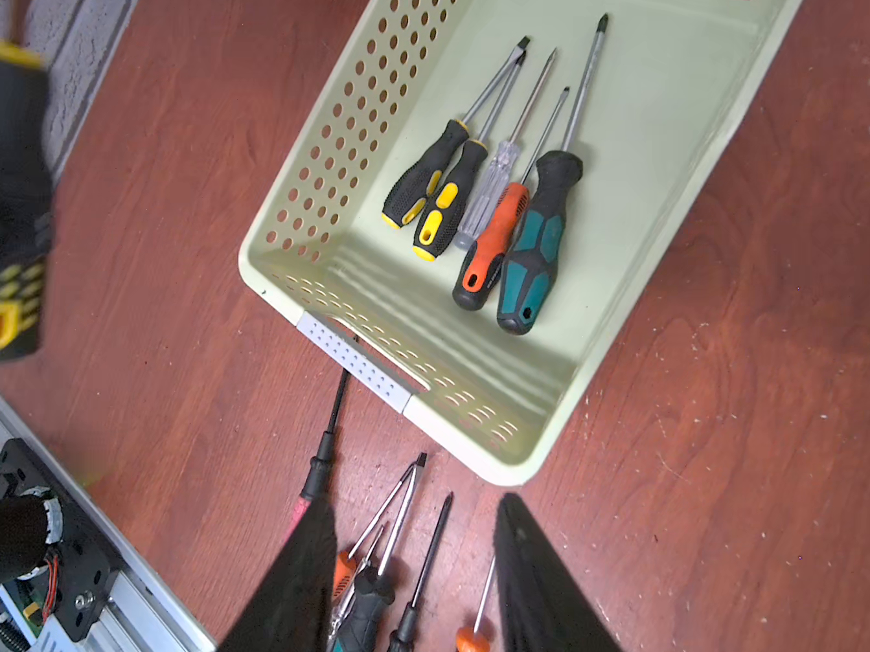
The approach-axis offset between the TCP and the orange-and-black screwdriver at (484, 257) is 7.6 in.
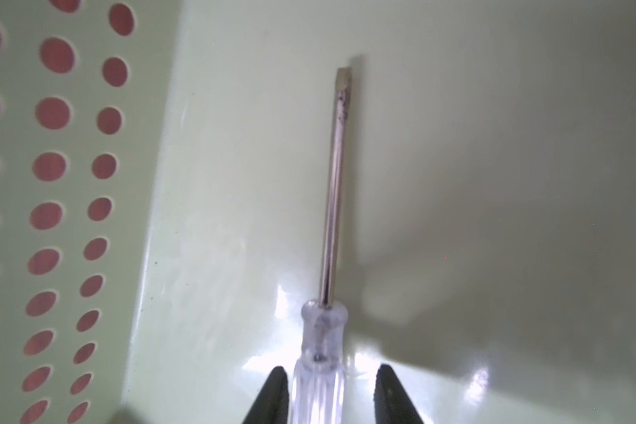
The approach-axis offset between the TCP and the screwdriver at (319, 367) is 0.3 in.
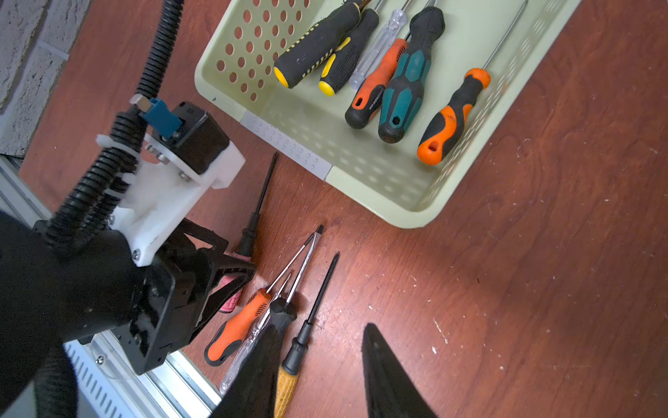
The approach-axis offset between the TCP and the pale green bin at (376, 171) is 5.8 in.
